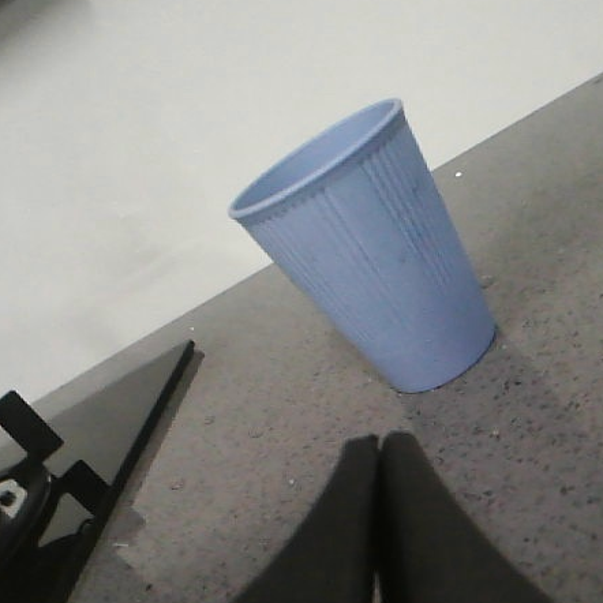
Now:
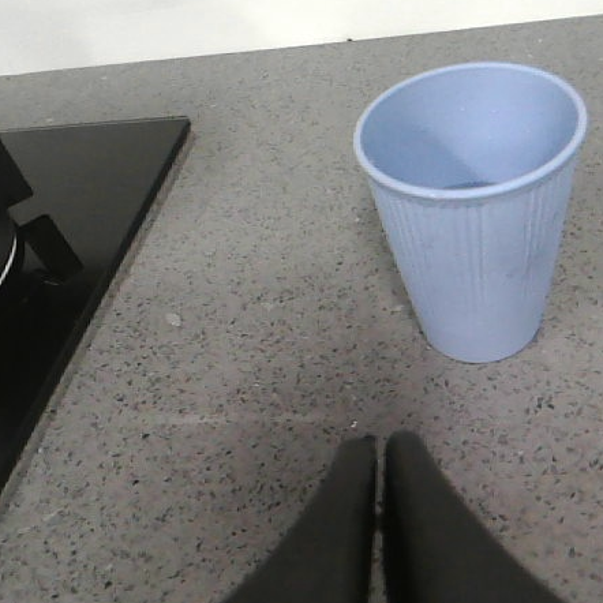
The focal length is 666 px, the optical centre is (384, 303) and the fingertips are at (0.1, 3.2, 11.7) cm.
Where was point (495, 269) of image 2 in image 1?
[380, 255]
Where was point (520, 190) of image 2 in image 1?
[349, 162]
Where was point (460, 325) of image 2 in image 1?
[396, 339]
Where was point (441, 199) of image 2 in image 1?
[287, 197]
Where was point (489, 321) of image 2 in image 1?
[417, 321]
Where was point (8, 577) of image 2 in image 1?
out of view
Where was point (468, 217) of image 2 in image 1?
[320, 207]
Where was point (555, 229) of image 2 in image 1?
[426, 204]
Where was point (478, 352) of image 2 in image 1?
[436, 370]
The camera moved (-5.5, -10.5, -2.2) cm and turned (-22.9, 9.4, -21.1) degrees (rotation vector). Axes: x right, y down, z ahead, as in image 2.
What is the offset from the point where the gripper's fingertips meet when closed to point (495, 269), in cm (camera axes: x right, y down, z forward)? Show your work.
Match in image 1: (380, 255)
Lens distortion: small
Corrected for the turn = (380, 255) rotated by (22.9, -9.4, 21.1) degrees = (337, -53)
Disparity in y = -53 - 269 = -322 px
Pixels from centre = -53 - 303 = -356 px
Depth = (focal length × move down - pixels from centre × move ahead) / disparity = (666 × (-10.5) - (-356) × (-2.2)) / (-322) = (-6993 - 783.2) / (-322) = -7776.2 / (-322) = 24.1 cm
Right of the camera = (x - centre x) × depth / focal length = (495 - 384) × 24.1 / 666 = 4.0 cm
Down from the camera = (y - centre y) × depth / focal length = (269 - 303) × 24.1 / 666 = -1.2 cm
From the fingertips = (right, down, depth) - fingertips = (4.0, -1.2, 24.1) - (0.1, 3.2, 11.7) = (3.9, -4.4, 12.4) cm
Would the fingertips close on that exact spot? no
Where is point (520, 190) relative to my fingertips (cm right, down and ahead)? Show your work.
Match in image 1: (349, 162)
Lens distortion: small
Corrected for the turn = (349, 162) rotated by (22.9, -9.4, 21.1) degrees = (342, -187)
Disparity in y = -187 - 190 = -377 px
Pixels from centre = -187 - 303 = -490 px
Depth = (focal length × move down - pixels from centre × move ahead) / disparity = (666 × (-10.5) - (-490) × (-2.2)) / (-377) = (-6993 - 1078) / (-377) = -8071 / (-377) = 21.4 cm
Right of the camera = (x - centre x) × depth / focal length = (520 - 384) × 21.4 / 666 = 4.4 cm
Down from the camera = (y - centre y) × depth / focal length = (190 - 303) × 21.4 / 666 = -3.6 cm
From the fingertips = (right, down, depth) - fingertips = (4.4, -3.6, 21.4) - (0.1, 3.2, 11.7) = (4.3, -6.8, 9.7) cm
Would the fingertips close on that exact spot? no
